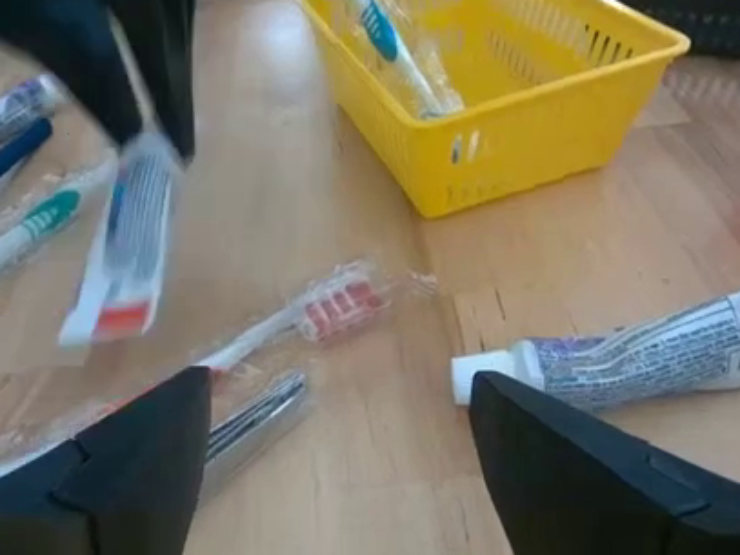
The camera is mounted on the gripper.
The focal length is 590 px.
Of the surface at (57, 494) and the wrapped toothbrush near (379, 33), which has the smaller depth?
surface at (57, 494)
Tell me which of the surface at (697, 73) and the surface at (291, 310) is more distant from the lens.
surface at (697, 73)
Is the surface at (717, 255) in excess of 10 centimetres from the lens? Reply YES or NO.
YES
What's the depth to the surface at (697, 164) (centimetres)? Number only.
27.4
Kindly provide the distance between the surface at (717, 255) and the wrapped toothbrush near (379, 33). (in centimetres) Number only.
17.3
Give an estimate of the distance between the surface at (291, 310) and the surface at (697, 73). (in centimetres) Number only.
24.9
